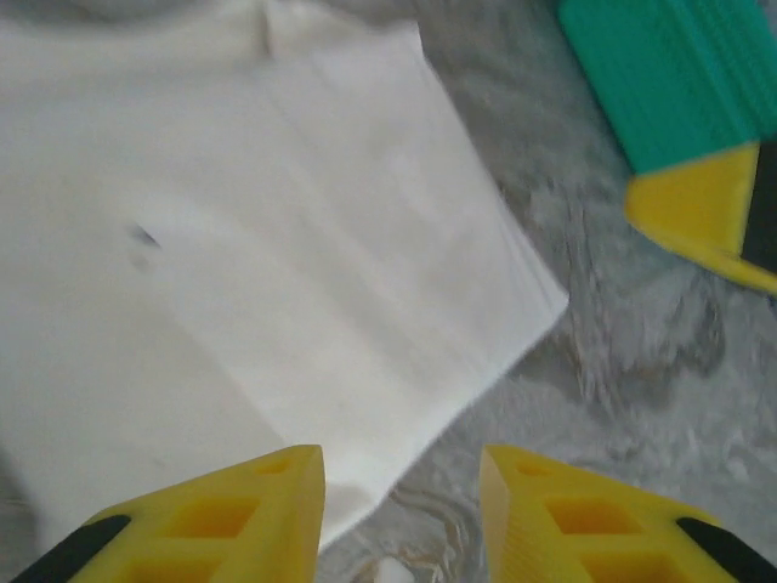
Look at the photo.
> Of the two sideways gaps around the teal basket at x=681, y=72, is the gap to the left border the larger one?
yes
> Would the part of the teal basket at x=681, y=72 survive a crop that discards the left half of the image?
yes
